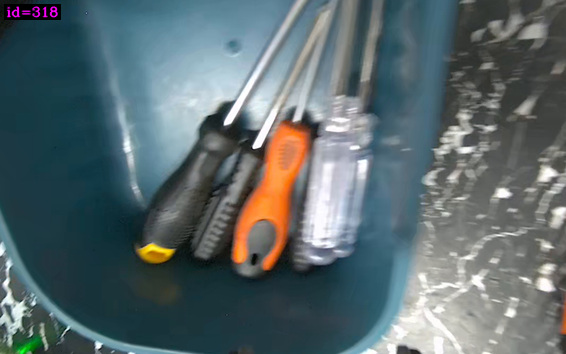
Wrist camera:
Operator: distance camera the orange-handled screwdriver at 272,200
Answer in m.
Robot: I'd say 0.191 m.
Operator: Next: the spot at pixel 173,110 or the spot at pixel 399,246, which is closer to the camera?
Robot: The spot at pixel 399,246 is in front.
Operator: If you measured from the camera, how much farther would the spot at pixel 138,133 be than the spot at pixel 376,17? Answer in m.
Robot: The gap is 0.050 m.
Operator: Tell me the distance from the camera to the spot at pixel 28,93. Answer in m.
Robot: I'd say 0.170 m.
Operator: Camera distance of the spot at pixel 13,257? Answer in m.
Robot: Roughly 0.175 m from the viewpoint.
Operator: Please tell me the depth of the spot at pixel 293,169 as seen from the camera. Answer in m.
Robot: 0.188 m or so.
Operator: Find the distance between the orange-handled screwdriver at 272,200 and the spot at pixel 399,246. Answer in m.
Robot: Roughly 0.083 m in a straight line.
